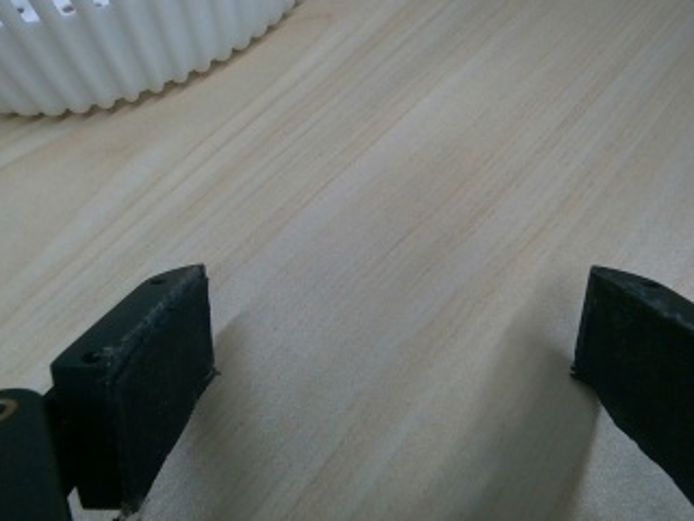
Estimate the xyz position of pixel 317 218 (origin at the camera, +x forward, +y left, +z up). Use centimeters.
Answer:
(12.7, 0.8, 1.1)

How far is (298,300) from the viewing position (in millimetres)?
117

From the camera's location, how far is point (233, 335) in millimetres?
113

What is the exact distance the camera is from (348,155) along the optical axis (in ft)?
0.45

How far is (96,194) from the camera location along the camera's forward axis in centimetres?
13.3

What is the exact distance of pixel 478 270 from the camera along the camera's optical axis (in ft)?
0.39

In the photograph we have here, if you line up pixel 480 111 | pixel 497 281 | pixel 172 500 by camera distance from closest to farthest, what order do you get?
1. pixel 172 500
2. pixel 497 281
3. pixel 480 111

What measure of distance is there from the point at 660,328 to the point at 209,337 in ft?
0.25

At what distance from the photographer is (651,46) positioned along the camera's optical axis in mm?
154

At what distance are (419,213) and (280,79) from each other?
0.07 m

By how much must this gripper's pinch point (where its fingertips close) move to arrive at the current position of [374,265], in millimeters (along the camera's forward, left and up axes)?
(7, 4, 6)

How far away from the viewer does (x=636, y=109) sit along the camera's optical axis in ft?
0.47

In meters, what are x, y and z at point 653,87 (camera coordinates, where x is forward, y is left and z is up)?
(0.146, -0.097, 0.054)

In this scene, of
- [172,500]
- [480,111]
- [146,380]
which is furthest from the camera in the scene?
[480,111]

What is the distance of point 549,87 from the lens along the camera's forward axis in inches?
5.79

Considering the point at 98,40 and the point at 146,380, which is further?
the point at 98,40

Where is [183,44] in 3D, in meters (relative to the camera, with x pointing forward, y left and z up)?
(0.137, 0.048, 0.063)

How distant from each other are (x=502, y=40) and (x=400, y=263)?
0.303ft

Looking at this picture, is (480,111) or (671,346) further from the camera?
(480,111)

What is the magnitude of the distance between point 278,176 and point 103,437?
0.09 meters

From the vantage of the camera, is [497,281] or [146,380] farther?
[497,281]

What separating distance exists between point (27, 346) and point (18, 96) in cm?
7.4

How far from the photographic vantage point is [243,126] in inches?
5.63

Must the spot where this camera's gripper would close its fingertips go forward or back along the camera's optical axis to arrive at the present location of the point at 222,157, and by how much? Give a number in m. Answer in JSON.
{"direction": "forward", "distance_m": 0.024}

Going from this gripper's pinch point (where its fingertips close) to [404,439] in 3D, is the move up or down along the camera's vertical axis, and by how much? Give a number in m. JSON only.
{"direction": "down", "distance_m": 0.031}

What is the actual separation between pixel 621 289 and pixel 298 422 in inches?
2.73

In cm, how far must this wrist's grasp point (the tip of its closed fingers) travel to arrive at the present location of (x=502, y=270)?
2.9
